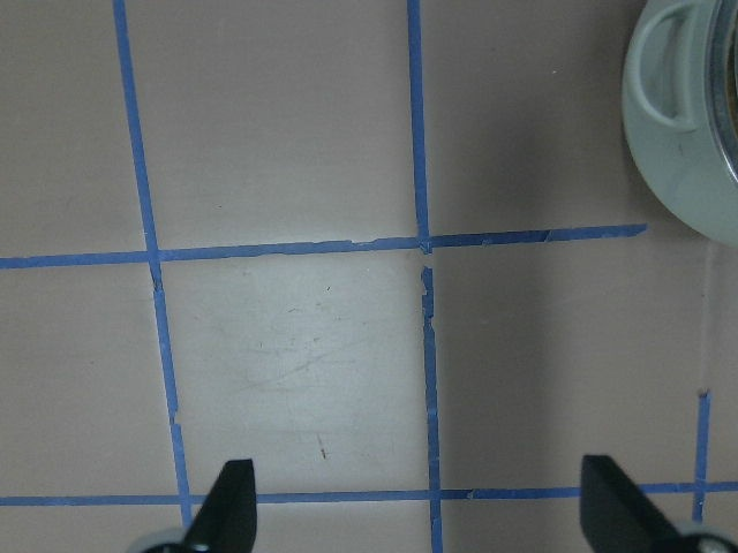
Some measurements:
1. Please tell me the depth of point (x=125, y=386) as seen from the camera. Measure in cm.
49.9 centimetres from the camera.
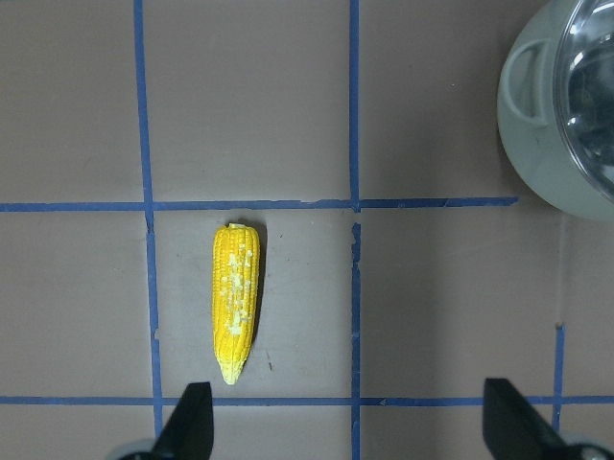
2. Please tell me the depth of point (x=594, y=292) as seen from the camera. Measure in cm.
51.7 centimetres from the camera.
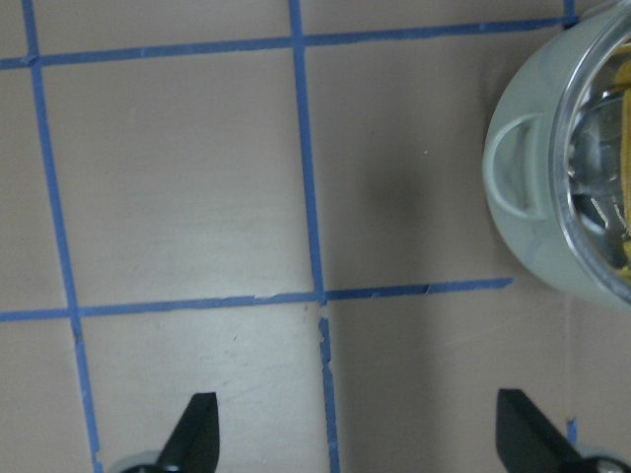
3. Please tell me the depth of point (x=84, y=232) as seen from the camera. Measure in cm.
44.7 centimetres from the camera.
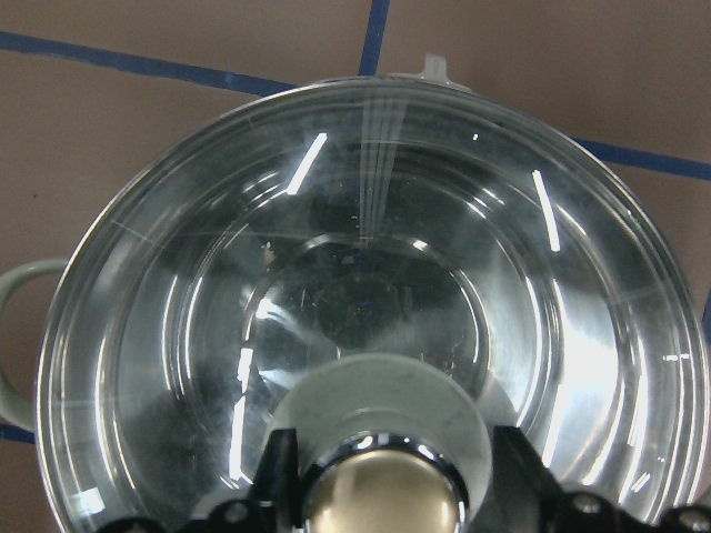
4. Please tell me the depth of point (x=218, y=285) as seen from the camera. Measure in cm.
21.6 centimetres from the camera.
